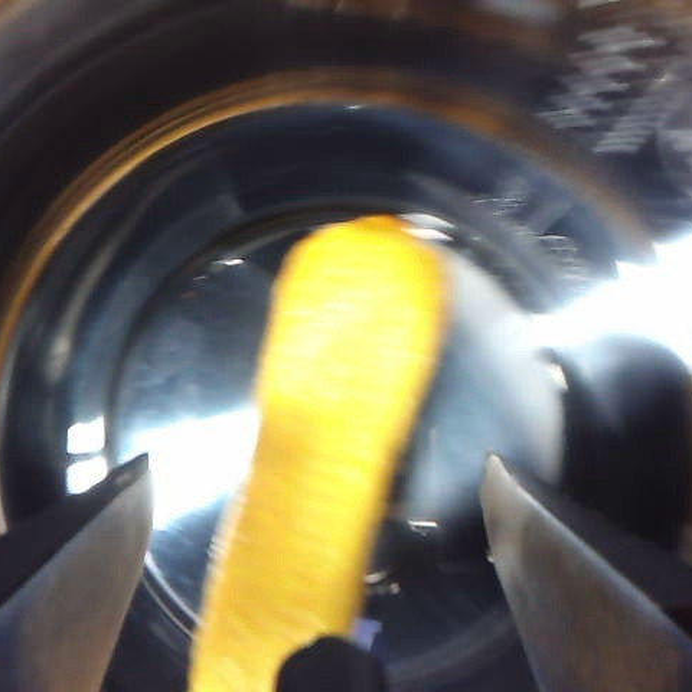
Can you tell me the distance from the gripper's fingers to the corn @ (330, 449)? ~5 millimetres
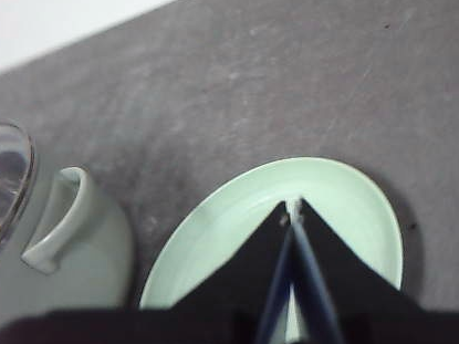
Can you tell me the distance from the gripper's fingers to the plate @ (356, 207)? ~243 millimetres
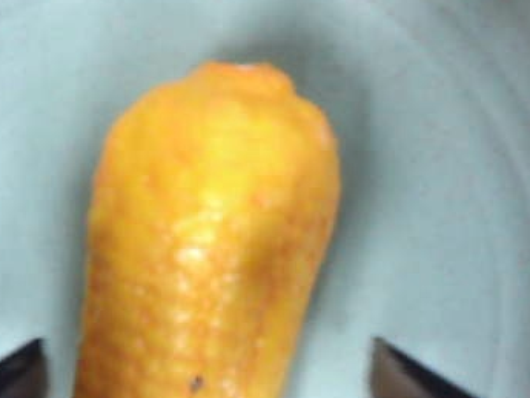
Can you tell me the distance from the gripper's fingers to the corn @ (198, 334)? ~24 millimetres
